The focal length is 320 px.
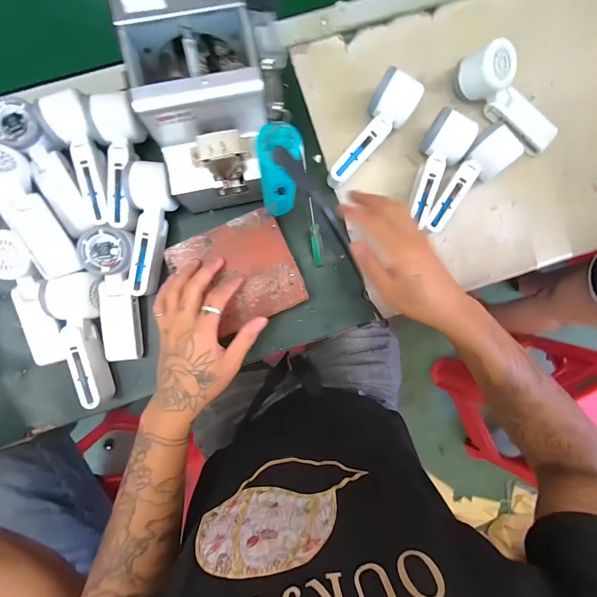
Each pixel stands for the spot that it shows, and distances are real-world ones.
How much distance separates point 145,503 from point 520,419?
0.41 m

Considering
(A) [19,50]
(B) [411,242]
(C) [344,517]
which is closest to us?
(C) [344,517]

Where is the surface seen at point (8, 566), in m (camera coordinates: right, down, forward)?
(-0.340, 0.315, 0.380)

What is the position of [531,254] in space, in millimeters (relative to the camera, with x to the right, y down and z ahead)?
(336, -64, 446)

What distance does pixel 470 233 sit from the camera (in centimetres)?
44.9

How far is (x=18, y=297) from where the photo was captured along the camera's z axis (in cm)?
39.6

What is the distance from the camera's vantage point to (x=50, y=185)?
41.0cm

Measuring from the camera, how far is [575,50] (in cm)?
45.9

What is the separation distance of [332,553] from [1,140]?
549mm

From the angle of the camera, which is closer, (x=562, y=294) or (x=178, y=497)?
(x=178, y=497)

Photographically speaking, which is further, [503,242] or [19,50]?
[19,50]

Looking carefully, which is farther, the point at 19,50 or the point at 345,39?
the point at 19,50

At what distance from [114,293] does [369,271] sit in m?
0.32

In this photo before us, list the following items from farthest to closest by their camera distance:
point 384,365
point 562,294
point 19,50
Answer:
point 19,50
point 562,294
point 384,365

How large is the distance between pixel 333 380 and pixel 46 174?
527 millimetres

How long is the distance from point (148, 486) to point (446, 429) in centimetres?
114.5

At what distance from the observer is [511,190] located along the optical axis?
44.8 cm

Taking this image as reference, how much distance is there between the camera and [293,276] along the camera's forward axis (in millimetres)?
401

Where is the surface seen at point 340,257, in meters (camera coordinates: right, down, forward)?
(0.061, -0.059, 0.448)

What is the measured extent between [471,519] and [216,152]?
1.44 m

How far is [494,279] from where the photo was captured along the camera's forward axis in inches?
17.78

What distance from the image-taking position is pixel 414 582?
20.2 centimetres

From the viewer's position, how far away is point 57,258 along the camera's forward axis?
1.258ft
